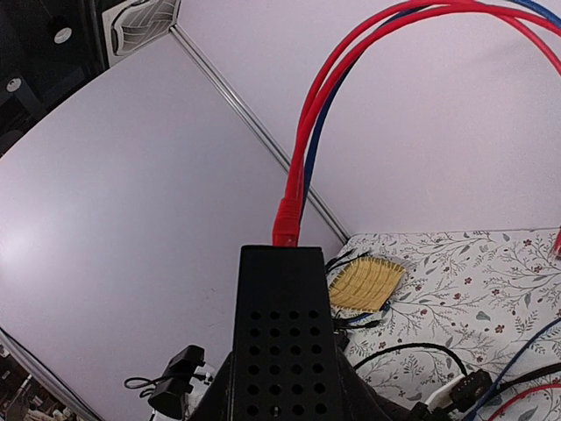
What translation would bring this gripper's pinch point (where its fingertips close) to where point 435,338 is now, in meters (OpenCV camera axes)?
(0.274, 0.179, 0.361)

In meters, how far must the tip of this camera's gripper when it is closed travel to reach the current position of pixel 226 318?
0.830

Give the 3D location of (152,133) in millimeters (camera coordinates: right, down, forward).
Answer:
(-377, -220, 802)

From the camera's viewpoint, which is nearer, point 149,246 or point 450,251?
point 450,251

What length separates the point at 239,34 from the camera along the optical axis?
2.240 feet

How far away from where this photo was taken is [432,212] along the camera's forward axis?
662 millimetres

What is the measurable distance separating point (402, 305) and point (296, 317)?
0.592m

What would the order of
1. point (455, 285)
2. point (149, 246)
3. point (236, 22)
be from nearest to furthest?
point (455, 285) → point (236, 22) → point (149, 246)

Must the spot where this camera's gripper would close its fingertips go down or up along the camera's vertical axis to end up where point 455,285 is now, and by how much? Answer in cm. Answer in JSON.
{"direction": "down", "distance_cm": 10.0}

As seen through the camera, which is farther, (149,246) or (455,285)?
(149,246)

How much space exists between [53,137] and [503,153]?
1.078 meters

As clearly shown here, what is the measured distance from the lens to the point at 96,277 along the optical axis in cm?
70.7

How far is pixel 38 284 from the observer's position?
2.052ft

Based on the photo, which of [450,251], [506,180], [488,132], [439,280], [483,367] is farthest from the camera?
[450,251]

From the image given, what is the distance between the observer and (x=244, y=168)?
0.921 m

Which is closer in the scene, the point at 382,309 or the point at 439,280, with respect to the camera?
the point at 439,280

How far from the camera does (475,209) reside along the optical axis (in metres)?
0.552

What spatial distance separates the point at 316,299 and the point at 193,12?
928 mm

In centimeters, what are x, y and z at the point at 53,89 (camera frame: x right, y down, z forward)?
(-248.6, -129.9, 241.9)

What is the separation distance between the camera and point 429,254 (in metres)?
0.650

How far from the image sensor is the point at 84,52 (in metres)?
2.344

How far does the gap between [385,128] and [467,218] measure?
0.909ft

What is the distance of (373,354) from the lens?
51.8 cm

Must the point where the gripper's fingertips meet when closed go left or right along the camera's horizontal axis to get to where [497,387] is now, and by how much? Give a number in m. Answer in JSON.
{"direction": "right", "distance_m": 0.302}

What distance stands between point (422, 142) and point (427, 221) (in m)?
0.237

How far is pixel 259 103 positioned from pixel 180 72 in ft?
0.921

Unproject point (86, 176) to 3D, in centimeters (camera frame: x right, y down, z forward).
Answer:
(-54.7, -9.1, 71.1)
